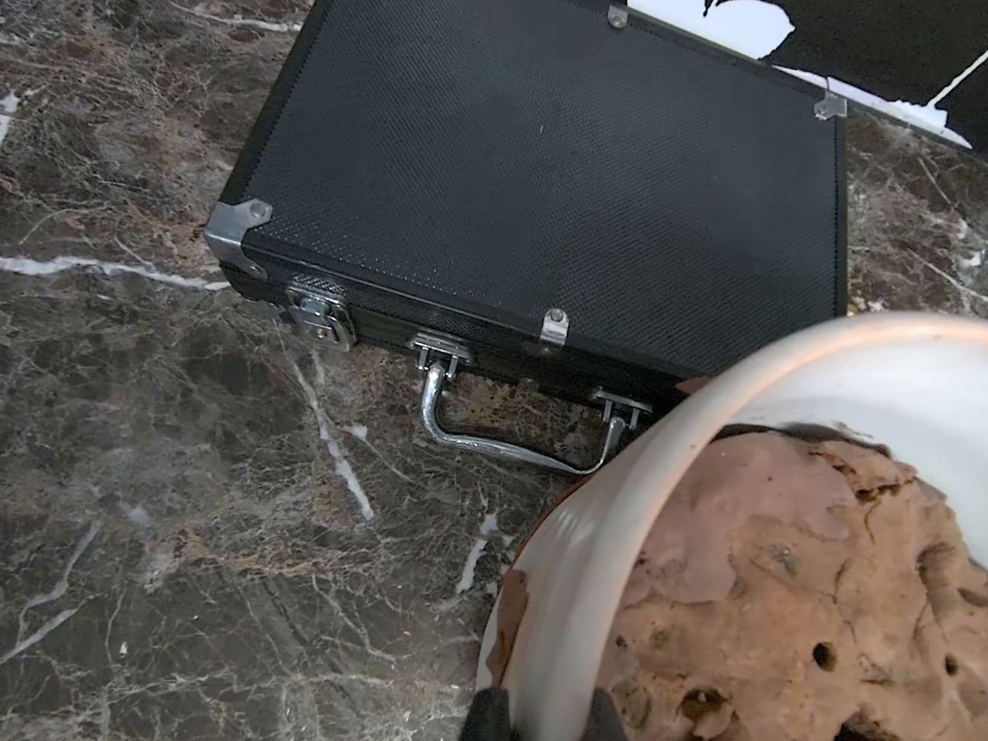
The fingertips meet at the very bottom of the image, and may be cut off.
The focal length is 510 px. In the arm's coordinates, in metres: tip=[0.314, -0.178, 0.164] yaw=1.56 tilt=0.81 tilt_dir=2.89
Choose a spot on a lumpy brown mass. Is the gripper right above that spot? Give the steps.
Lumpy brown mass: at (850, 651)
Going straight down, the gripper lands at: (543, 711)
Offset right in the picture ~ 0.080 m
Offset up in the picture ~ 0.007 m
Picture right, in the arm's axes = (cos(yaw), sin(yaw)) = (cos(1.56), sin(1.56)) = (0.011, 1.000)
Picture up, in the arm's axes = (-sin(yaw), cos(yaw)) = (-1.000, 0.011)
Move = offset right * picture right + offset up * picture up = 0.080 * (0.011, 1.000) + 0.007 * (-1.000, 0.011) = (-0.006, 0.080) m
Goal = tip + move = (0.314, -0.178) + (-0.006, 0.080) = (0.308, -0.098) m
Length of the move = sqrt((-0.006)**2 + 0.080**2) = 0.080 m
Lined up (within 0.02 m)? 0.080 >= 0.02, so no
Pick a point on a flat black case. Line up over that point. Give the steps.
Flat black case: at (539, 181)
Going straight down, the gripper lands at: (543, 711)
Offset right in the picture ~ 0.020 m
Offset up in the picture ~ 0.198 m
Picture right, in the arm's axes = (cos(yaw), sin(yaw)) = (cos(1.56), sin(1.56)) = (0.011, 1.000)
Picture up, in the arm's axes = (-sin(yaw), cos(yaw)) = (-1.000, 0.011)
Move = offset right * picture right + offset up * picture up = 0.020 * (0.011, 1.000) + 0.198 * (-1.000, 0.011) = (-0.198, 0.022) m
Goal = tip + move = (0.314, -0.178) + (-0.198, 0.022) = (0.116, -0.156) m
Length of the move = sqrt((-0.198)**2 + 0.022**2) = 0.199 m
Already lined up (within 0.02 m)? 0.199 >= 0.02, so no
